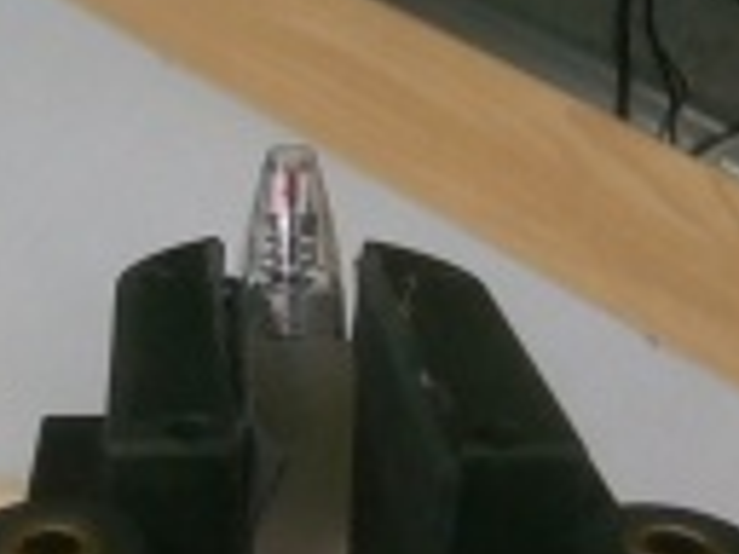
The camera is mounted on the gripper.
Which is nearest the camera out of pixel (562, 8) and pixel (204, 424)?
pixel (204, 424)
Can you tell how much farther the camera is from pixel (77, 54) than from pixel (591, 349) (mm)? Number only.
76
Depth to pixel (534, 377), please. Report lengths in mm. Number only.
85
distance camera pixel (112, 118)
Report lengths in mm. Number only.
441
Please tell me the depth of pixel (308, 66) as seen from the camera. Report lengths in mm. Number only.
494
